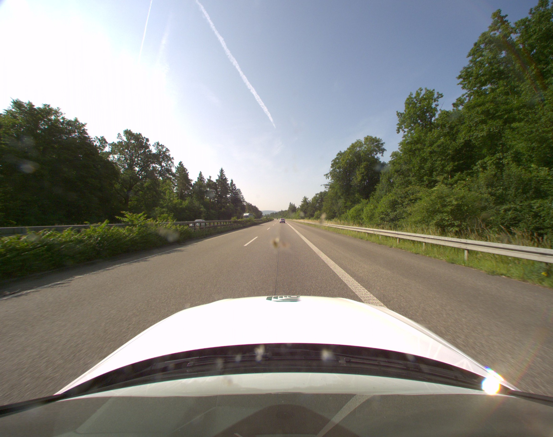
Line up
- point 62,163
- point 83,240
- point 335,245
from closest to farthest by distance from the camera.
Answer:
point 83,240 → point 335,245 → point 62,163

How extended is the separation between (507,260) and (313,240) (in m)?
9.10

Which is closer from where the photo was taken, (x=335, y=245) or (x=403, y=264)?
(x=403, y=264)

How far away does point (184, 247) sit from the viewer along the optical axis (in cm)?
1131

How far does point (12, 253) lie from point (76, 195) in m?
40.2

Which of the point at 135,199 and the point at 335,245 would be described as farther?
the point at 135,199

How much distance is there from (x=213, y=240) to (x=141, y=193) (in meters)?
52.3

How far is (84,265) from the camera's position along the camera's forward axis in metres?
6.95

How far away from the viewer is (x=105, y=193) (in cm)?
3699

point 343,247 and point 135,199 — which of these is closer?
point 343,247

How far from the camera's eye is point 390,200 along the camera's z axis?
30789 millimetres

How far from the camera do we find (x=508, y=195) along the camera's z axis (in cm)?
1601

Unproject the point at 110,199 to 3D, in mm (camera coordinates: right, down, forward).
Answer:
(-30901, -3225, 37628)

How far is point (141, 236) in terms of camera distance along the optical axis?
9950mm

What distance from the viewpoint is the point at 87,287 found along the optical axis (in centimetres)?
476

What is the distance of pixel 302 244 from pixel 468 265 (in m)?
7.05

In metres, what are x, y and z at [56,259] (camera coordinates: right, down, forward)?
(-6.77, 1.26, 6.26)

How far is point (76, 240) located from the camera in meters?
7.11

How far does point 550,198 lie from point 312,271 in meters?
20.0

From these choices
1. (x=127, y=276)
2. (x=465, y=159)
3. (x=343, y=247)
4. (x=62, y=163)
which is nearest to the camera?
(x=127, y=276)

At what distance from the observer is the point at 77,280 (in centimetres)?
537

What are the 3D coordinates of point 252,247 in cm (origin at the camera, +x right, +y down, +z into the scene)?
(-145, 156, 1088)

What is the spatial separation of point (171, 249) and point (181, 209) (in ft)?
212
